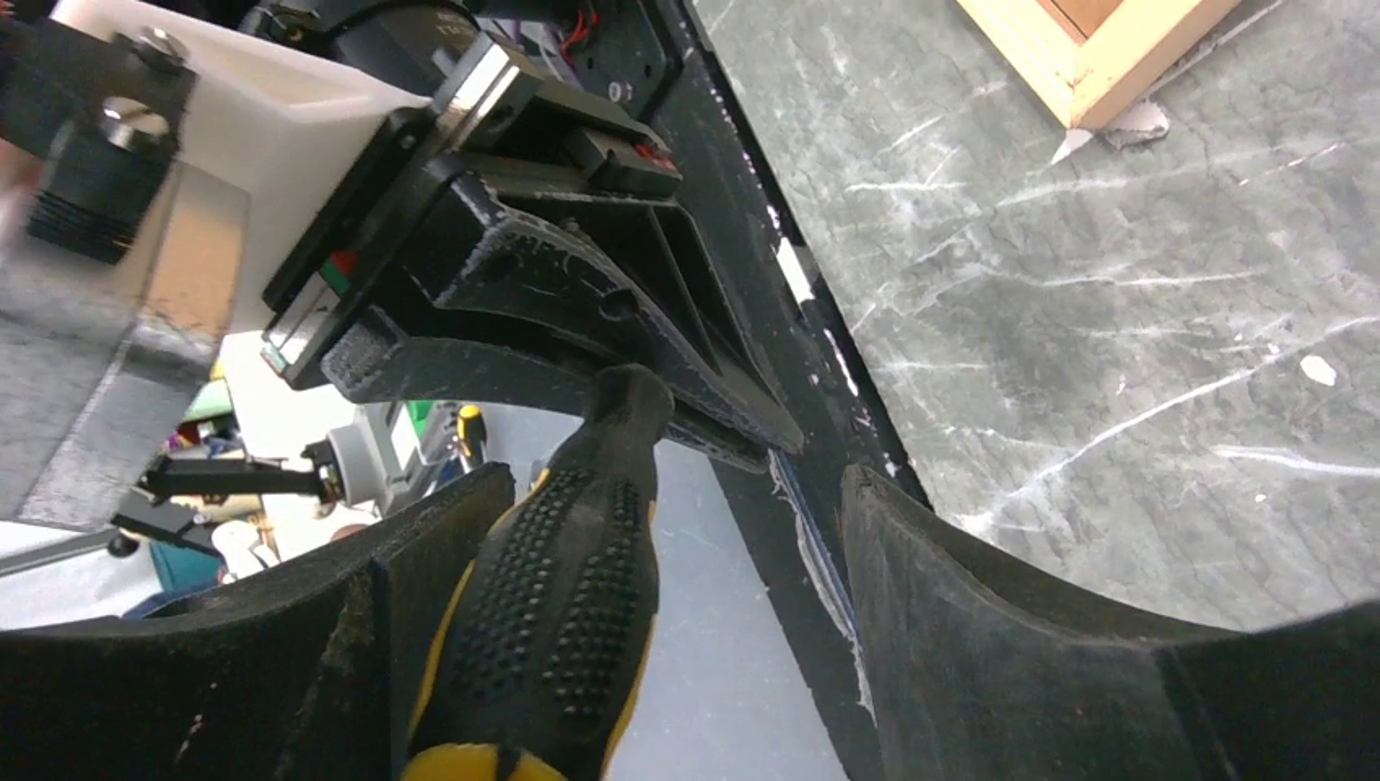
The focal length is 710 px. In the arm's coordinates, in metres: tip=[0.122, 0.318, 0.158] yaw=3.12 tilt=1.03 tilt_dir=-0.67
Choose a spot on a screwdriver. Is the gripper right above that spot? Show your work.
Screwdriver: at (544, 635)
Where the gripper would land: (1041, 359)
Error right in the image ~ 0.043 m, after correcting for the viewing angle (in raw pixels, the point is left of the landing spot)
Error up in the image ~ 0.009 m, after correcting for the viewing angle (in raw pixels, the point is below the landing spot)
Image right, in the arm's axes = (cos(yaw), sin(yaw)) = (cos(3.12), sin(3.12)) = (-1.000, 0.022)
Image up, in the arm's axes = (-sin(yaw), cos(yaw)) = (-0.022, -1.000)
Move = error right * image right + error up * image up = 0.043 * (-1.000, 0.022) + 0.009 * (-0.022, -1.000) = (-0.043, -0.008) m
Target = tip + move = (0.122, 0.318) + (-0.043, -0.008) = (0.079, 0.310) m
Distance to move = sqrt((-0.043)**2 + (-0.008)**2) = 0.044 m
Lined up (within 0.02 m)? 0.044 >= 0.02, so no
